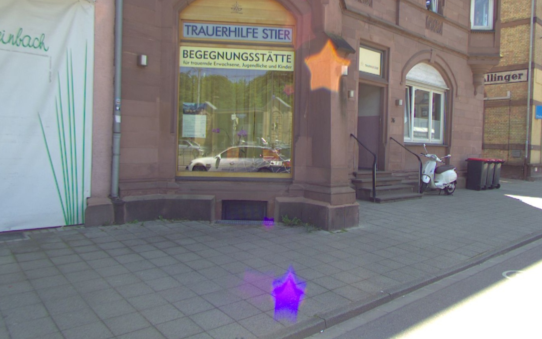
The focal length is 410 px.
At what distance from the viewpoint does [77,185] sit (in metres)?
6.21

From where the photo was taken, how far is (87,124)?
621cm

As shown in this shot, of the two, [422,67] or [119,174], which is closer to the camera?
[119,174]

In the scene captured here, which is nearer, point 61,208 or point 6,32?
point 6,32

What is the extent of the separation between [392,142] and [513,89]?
1233 centimetres

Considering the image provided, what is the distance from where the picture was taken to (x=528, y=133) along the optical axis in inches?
767

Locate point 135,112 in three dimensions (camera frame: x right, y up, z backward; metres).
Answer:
(-2.22, 0.90, -6.71)

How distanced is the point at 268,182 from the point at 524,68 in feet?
58.8

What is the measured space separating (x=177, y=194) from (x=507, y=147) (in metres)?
18.8

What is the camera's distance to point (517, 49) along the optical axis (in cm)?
1973

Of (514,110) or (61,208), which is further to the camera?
(514,110)

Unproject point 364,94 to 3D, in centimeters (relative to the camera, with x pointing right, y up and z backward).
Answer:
(272, 210, -1190)

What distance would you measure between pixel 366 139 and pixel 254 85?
520 centimetres

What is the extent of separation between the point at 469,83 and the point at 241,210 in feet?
36.1

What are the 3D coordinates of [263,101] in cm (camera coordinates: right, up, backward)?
(-14, 124, -780)

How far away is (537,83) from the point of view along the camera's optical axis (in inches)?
757

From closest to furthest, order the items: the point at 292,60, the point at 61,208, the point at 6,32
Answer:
the point at 6,32 → the point at 61,208 → the point at 292,60

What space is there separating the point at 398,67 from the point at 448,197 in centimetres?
372

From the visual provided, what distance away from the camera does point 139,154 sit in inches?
268

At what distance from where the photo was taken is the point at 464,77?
14.1 metres

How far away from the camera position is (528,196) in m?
12.7

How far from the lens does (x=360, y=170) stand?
10.9 metres

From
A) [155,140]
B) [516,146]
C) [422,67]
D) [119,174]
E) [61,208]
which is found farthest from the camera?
[516,146]
